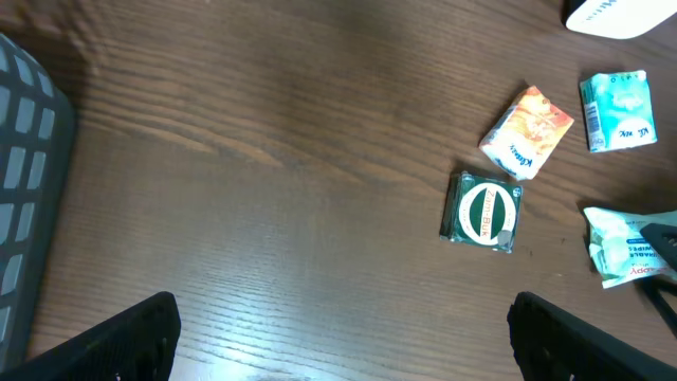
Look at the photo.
Hand cam up/down from the tool axis for the small teal packet: up
the small teal packet sideways correction (centimeters; use signs: + is right): 26.6
forward TCP travel left to the small teal packet (centimeters): 26.7
